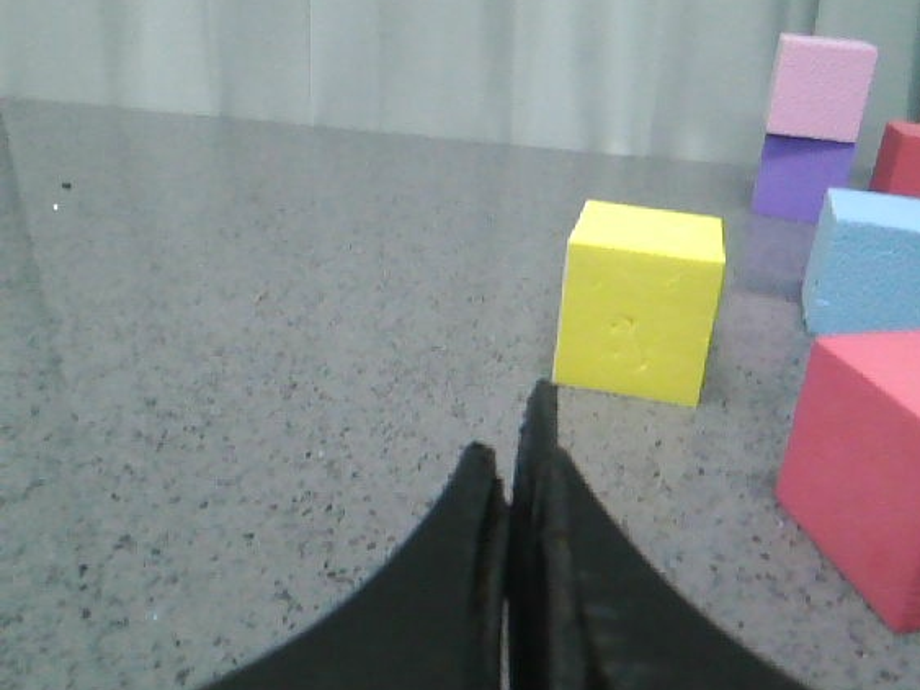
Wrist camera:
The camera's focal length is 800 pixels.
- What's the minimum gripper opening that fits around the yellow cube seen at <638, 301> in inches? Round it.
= 2
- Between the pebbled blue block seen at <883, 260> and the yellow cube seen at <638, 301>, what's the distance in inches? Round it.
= 6
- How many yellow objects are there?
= There is one yellow object.
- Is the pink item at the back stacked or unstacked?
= Stacked
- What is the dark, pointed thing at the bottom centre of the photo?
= A gripper
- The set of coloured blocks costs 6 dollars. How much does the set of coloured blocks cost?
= 6 dollars
